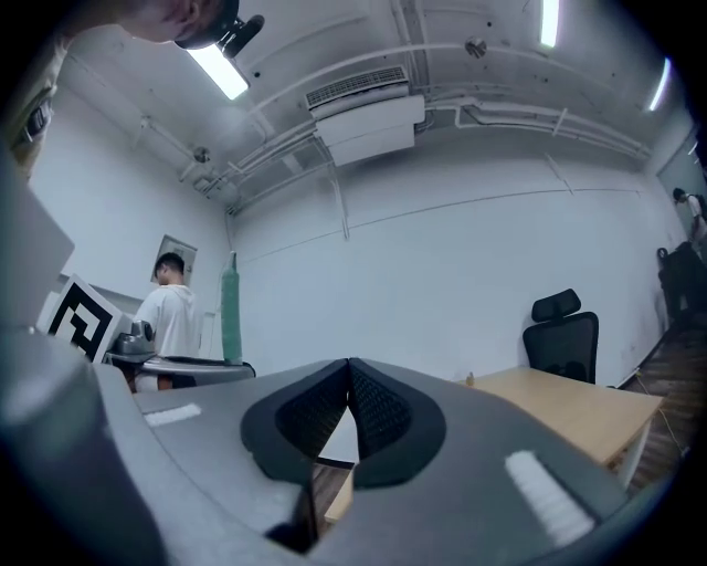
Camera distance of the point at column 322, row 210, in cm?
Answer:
174.3 cm
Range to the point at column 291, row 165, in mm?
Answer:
1813 mm
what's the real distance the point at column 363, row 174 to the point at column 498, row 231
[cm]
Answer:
147.4 cm
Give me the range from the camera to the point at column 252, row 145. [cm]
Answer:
149.1 cm
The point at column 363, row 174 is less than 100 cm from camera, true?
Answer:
nope
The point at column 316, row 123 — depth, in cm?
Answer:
114.4 cm
